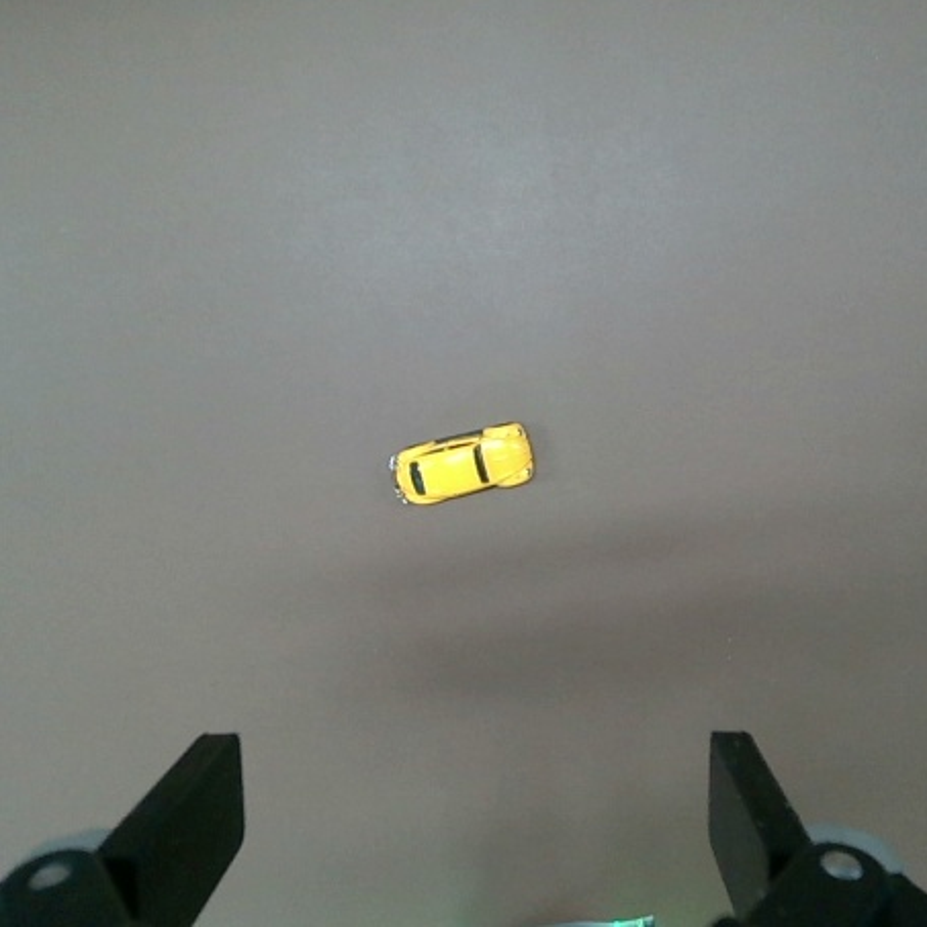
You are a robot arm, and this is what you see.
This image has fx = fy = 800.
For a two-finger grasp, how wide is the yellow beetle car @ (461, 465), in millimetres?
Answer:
About 45 mm
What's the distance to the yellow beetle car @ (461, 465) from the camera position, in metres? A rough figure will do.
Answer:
About 0.60 m
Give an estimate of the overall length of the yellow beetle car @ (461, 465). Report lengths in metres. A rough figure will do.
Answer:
About 0.11 m
